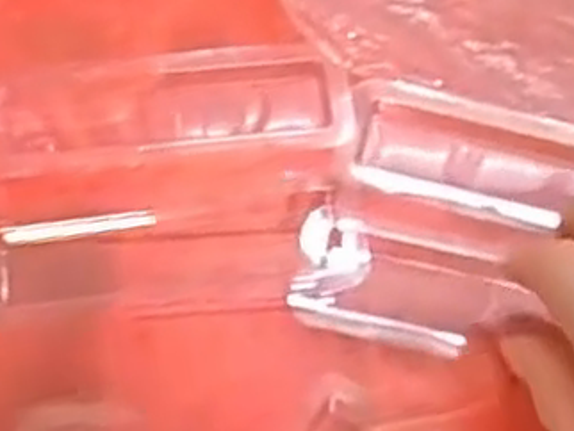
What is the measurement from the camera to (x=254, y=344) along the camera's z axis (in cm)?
41.5

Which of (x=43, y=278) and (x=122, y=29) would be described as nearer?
(x=43, y=278)

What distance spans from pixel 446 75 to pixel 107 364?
6.70 inches

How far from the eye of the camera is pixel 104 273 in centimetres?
42.4

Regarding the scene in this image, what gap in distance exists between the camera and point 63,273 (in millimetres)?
423

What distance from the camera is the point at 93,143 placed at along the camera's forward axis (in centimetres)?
44.6

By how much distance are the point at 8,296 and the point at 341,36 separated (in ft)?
0.514

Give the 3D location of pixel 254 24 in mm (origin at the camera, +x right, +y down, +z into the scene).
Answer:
(-13, -76, 468)

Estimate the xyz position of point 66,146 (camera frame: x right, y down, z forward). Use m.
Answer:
(-0.083, -0.026, 0.445)

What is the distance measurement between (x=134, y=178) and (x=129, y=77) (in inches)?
1.72

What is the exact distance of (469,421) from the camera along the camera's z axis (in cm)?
40.7

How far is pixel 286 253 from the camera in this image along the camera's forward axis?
428 millimetres

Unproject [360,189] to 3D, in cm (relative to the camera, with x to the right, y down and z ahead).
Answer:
(2.7, -1.0, 43.3)

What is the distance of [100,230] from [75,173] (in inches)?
1.02

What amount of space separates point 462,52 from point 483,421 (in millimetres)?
145

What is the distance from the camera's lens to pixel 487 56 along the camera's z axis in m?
0.464

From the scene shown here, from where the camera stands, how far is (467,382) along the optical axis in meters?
0.411

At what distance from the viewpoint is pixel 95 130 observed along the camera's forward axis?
448mm

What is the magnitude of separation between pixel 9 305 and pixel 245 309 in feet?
0.272
